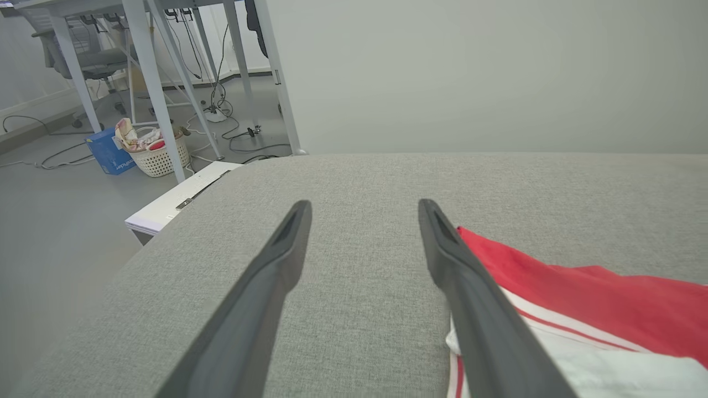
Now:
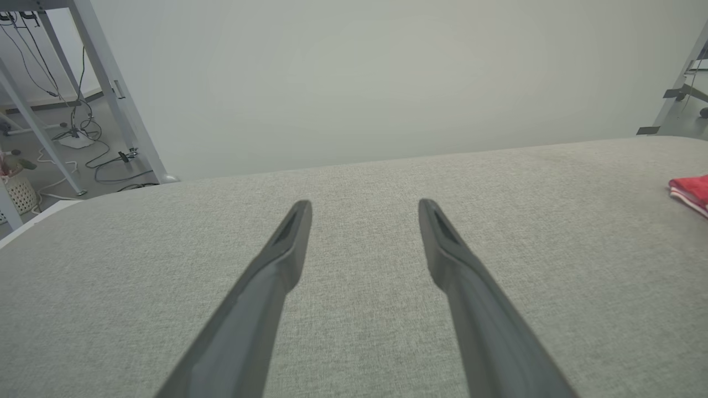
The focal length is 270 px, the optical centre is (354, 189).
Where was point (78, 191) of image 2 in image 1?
[218, 156]
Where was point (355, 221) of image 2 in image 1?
[488, 198]
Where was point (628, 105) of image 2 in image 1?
out of view
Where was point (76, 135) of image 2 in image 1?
[214, 111]
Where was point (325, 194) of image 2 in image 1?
[456, 174]
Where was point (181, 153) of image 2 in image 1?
[313, 132]
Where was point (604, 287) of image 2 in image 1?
out of view
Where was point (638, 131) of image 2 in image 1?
out of view
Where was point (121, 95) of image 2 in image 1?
[278, 81]
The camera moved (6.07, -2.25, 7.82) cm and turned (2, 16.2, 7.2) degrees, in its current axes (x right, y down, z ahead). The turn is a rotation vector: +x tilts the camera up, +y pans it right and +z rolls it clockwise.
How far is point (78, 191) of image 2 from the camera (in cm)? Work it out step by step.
In image 1: (218, 156)
Lens distortion: too large to triangulate
Estimated depth ~ 102.9 cm
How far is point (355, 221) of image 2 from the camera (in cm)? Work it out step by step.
In image 1: (488, 198)
Lens distortion: small
Without the rotation = (488, 198) rotated by (-2, -16.2, -7.2) degrees = (403, 195)
Shift in x = 403 - 355 = 48 px
Pixels from centre = 403 - 354 = 49 px
Depth = (focal length * move right - pixels from centre * move ahead) / shift = (270 * 6.07 - 49 * 7.82) / 48 = (1638.9 - 383.18) / 48 = 1255.72 / 48 = 26.2 cm
